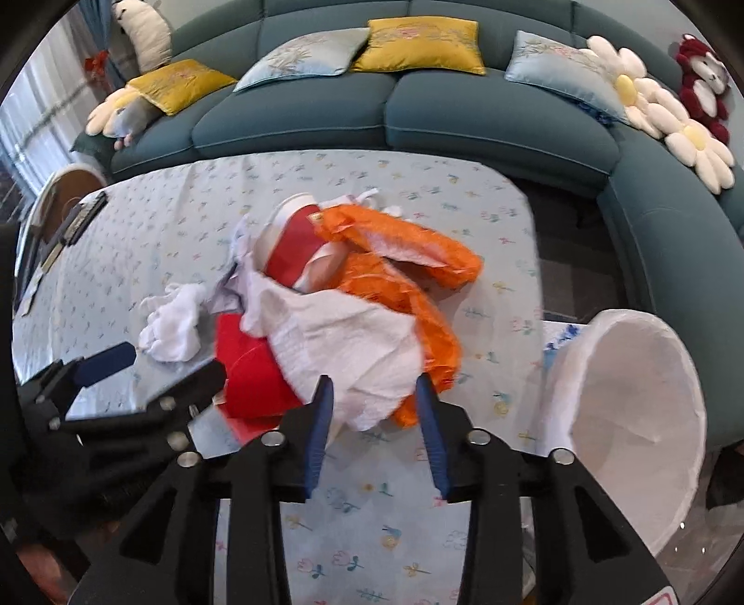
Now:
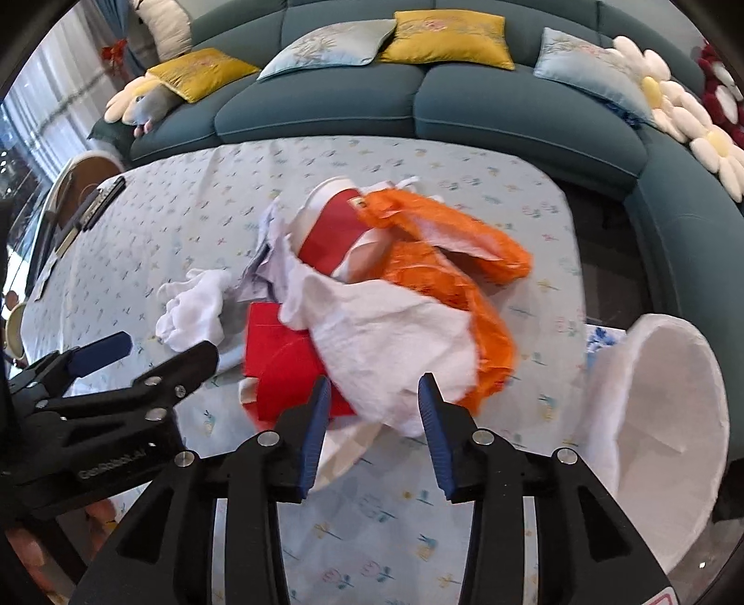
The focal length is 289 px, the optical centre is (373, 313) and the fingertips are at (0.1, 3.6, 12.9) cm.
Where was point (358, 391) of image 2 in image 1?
[307, 389]
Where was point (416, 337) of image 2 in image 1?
[364, 341]
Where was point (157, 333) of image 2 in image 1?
[140, 344]
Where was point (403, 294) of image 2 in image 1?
[352, 302]
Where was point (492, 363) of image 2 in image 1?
[437, 362]
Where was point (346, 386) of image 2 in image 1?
[297, 385]
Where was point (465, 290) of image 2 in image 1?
[410, 296]
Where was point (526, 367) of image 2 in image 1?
[480, 365]
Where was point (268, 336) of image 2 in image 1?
[233, 343]
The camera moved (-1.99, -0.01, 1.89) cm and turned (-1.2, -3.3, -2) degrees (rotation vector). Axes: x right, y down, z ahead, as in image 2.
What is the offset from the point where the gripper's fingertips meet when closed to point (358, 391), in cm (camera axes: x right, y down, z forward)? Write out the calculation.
Same point in image 1: (307, 389)
Lens distortion: small
With the camera's turn undone = (307, 389) rotated by (1.2, 3.3, 2) degrees = (322, 380)
Parallax in x = 322 - 358 = -36 px
Pixels from centre = 322 - 373 = -51 px
Depth = (focal length * move right - pixels from centre * move ahead) / parallax = (289 * (-1.99) - (-51) * 1.89) / (-36) = (-575.11 - (-96.39)) / (-36) = -478.72 / (-36) = 13.3 cm
Right of the camera = (x - centre x) * depth / focal length = (358 - 373) * 13.3 / 289 = -0.7 cm
Down from the camera = (y - centre y) * depth / focal length = (391 - 313) * 13.3 / 289 = 3.6 cm
From the fingertips = (right, down, depth) - fingertips = (-0.7, 3.6, 13.3) - (0.1, 3.6, 12.9) = (-0.8, 0.0, 0.4) cm
Between the fingers? yes
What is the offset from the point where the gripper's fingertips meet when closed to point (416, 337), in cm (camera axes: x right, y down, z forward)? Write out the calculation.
Same point in image 1: (364, 341)
Lens distortion: small
With the camera's turn undone = (364, 341) rotated by (1.2, 3.3, 2) degrees = (380, 335)
Parallax in x = 380 - 416 = -36 px
Pixels from centre = 380 - 373 = 7 px
Depth = (focal length * move right - pixels from centre * move ahead) / parallax = (289 * (-1.99) - 7 * 1.89) / (-36) = (-575.11 - 13.23) / (-36) = -588.34 / (-36) = 16.3 cm
Right of the camera = (x - centre x) * depth / focal length = (416 - 373) * 16.3 / 289 = 2.4 cm
Down from the camera = (y - centre y) * depth / focal length = (337 - 313) * 16.3 / 289 = 1.4 cm
From the fingertips = (right, down, depth) - fingertips = (2.4, 1.4, 16.3) - (0.1, 3.6, 12.9) = (2.3, -2.2, 3.4) cm
Between the fingers? no
